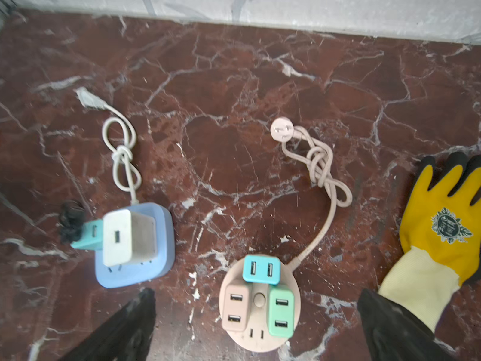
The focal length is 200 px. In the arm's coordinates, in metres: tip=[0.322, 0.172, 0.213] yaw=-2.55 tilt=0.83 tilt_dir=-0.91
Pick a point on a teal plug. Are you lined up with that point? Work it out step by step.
Teal plug: at (260, 268)
Where the gripper would land if it went straight down: (265, 279)
Gap right in the picture ≈ -0.005 m
Gap up in the picture ≈ 0.009 m
Picture right, in the arm's axes = (cos(yaw), sin(yaw)) = (cos(-2.55), sin(-2.55)) = (-0.830, -0.558)
Picture up, in the arm's axes = (-sin(yaw), cos(yaw)) = (0.558, -0.830)
Move = gap right × picture right + gap up × picture up = -0.005 × (-0.830, -0.558) + 0.009 × (0.558, -0.830) = (0.009, -0.005) m
New position = tip + move = (0.322, 0.172) + (0.009, -0.005) = (0.331, 0.167) m
Distance to move = √(0.009² + (-0.005)²) = 0.010 m
Lined up (within 0.02 m)? 0.010 < 0.02, so yes
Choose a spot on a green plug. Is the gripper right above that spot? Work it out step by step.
Green plug: at (281, 312)
Where the gripper would land if it went straight down: (265, 279)
Gap right in the picture ≈ 0.017 m
Gap up in the picture ≈ -0.029 m
Picture right, in the arm's axes = (cos(yaw), sin(yaw)) = (cos(-2.55), sin(-2.55)) = (-0.830, -0.558)
Picture up, in the arm's axes = (-sin(yaw), cos(yaw)) = (0.558, -0.830)
Move = gap right × picture right + gap up × picture up = 0.017 × (-0.830, -0.558) + (-0.029) × (0.558, -0.830) = (-0.030, 0.015) m
New position = tip + move = (0.322, 0.172) + (-0.030, 0.015) = (0.292, 0.187) m
Distance to move = √((-0.030)² + 0.015²) = 0.034 m
Lined up (within 0.02 m)? 0.034 ≥ 0.02, so no
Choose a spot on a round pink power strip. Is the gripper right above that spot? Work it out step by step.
Round pink power strip: at (256, 339)
Where the gripper would land if it went straight down: (265, 279)
Gap right in the picture ≈ -0.011 m
Gap up in the picture ≈ -0.063 m
Picture right, in the arm's axes = (cos(yaw), sin(yaw)) = (cos(-2.55), sin(-2.55)) = (-0.830, -0.558)
Picture up, in the arm's axes = (-sin(yaw), cos(yaw)) = (0.558, -0.830)
Move = gap right × picture right + gap up × picture up = -0.011 × (-0.830, -0.558) + (-0.063) × (0.558, -0.830) = (-0.026, 0.058) m
New position = tip + move = (0.322, 0.172) + (-0.026, 0.058) = (0.296, 0.230) m
Distance to move = √((-0.026)² + 0.058²) = 0.064 m
Lined up (within 0.02 m)? 0.064 ≥ 0.02, so no
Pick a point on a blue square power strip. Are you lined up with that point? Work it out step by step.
Blue square power strip: at (163, 238)
Where the gripper would land if it went straight down: (265, 279)
Gap right in the picture ≈ -0.140 m
Gap up in the picture ≈ 0.045 m
Picture right, in the arm's axes = (cos(yaw), sin(yaw)) = (cos(-2.55), sin(-2.55)) = (-0.830, -0.558)
Picture up, in the arm's axes = (-sin(yaw), cos(yaw)) = (0.558, -0.830)
Move = gap right × picture right + gap up × picture up = -0.140 × (-0.830, -0.558) + 0.045 × (0.558, -0.830) = (0.141, 0.041) m
New position = tip + move = (0.322, 0.172) + (0.141, 0.041) = (0.463, 0.213) m
Distance to move = √(0.141² + 0.041²) = 0.147 m
Lined up (within 0.02 m)? 0.147 ≥ 0.02, so no
